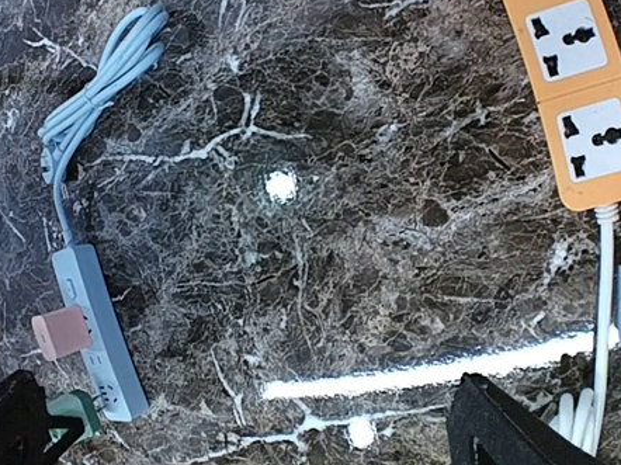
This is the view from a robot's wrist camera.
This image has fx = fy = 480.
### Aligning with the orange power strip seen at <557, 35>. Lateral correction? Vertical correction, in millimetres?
146 to the right, 59 up

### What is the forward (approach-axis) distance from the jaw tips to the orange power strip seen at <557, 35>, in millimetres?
138

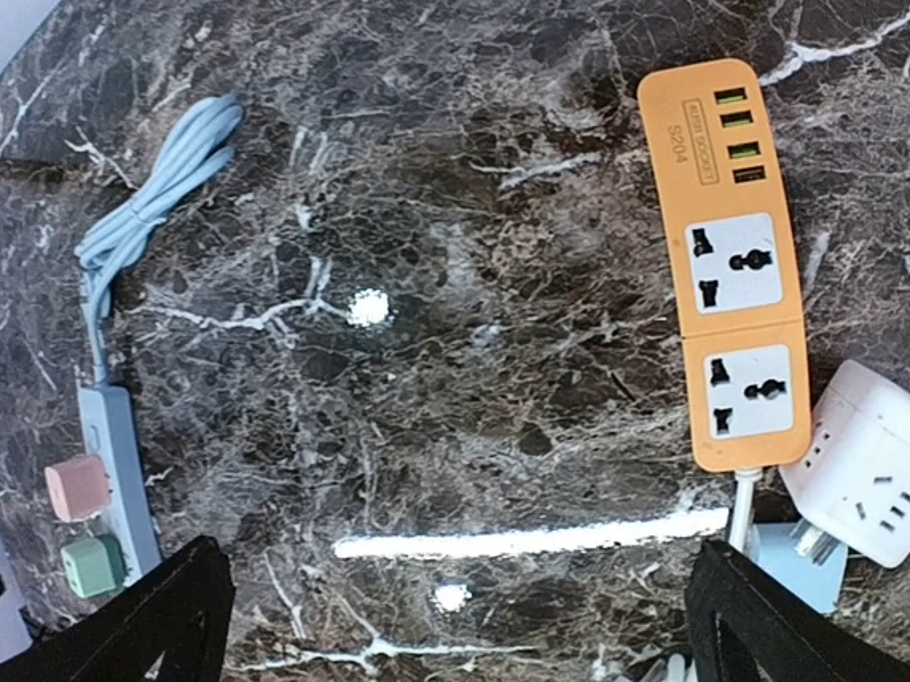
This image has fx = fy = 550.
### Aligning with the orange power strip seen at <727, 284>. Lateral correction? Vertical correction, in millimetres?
99 to the right, 12 up

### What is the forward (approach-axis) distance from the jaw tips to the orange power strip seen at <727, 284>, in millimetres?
110

